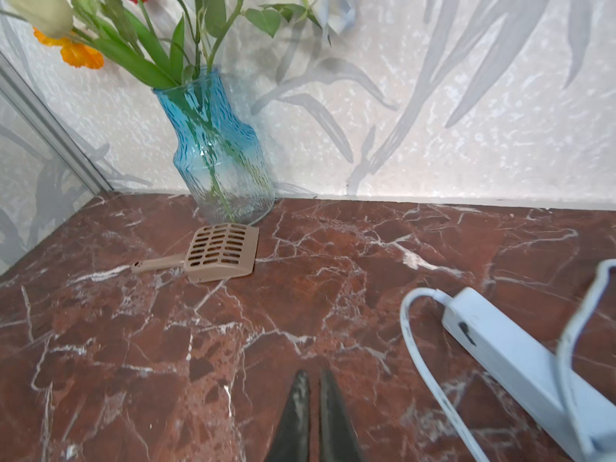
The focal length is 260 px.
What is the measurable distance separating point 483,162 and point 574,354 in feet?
0.755

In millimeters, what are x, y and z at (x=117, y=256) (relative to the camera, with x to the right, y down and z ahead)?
(-313, 40, 433)

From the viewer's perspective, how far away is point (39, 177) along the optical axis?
1.750ft

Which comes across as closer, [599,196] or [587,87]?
[587,87]

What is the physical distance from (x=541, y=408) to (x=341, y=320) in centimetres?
16.7

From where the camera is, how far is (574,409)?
0.527ft

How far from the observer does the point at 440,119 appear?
13.18 inches

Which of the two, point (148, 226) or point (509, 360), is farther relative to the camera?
point (148, 226)

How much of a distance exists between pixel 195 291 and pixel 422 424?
0.955 feet

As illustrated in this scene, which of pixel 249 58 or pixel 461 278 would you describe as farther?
pixel 249 58

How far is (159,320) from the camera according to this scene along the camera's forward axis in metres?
0.330

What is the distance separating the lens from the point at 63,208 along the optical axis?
574 mm

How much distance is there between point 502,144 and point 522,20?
0.409 feet

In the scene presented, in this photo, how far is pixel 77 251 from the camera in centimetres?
46.3

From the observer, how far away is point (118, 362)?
0.303m

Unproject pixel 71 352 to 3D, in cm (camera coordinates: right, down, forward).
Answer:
(-29.1, 13.9, 32.4)

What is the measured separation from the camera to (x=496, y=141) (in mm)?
332

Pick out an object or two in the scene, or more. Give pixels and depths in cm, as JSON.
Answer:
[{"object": "pale blue power strip", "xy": [512, 360], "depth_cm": 19.0}, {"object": "beige scoop", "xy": [219, 251], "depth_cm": 35.7}]
